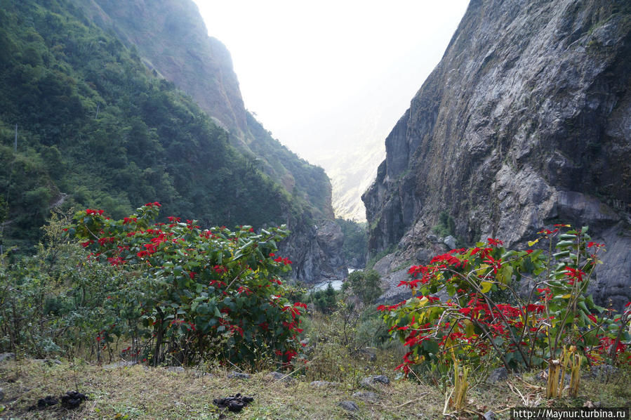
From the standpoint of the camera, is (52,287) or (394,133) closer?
(52,287)

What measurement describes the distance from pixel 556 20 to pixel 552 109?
6.18 metres

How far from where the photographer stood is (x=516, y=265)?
2947mm

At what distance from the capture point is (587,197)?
15641mm

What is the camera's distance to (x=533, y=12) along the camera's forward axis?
72.3ft

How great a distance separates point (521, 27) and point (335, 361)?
92.6 feet

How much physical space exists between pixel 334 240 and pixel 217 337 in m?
62.9

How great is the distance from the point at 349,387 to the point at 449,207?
92.5 feet

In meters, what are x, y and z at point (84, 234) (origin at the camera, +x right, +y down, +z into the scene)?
(-3.29, 0.35, 4.40)

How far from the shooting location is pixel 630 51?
14648 millimetres

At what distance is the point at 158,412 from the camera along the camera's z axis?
7.04 ft

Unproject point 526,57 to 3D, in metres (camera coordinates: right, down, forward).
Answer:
(14.03, -10.14, 20.55)

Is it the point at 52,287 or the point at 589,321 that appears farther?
the point at 52,287

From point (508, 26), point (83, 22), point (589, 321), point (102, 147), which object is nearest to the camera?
point (589, 321)

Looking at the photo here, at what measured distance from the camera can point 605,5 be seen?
52.0 feet

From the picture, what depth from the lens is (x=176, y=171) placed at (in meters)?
40.6

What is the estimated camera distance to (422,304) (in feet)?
9.78

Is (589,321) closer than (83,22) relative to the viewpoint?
Yes

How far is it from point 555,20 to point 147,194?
120ft

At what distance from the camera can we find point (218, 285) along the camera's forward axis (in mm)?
3965

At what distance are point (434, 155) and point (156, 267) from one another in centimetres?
3558

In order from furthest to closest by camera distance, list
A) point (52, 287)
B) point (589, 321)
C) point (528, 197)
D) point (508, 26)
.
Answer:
point (508, 26) > point (528, 197) > point (52, 287) > point (589, 321)

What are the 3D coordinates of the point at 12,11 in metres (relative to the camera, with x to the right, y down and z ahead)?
(-31.80, -20.84, 32.53)
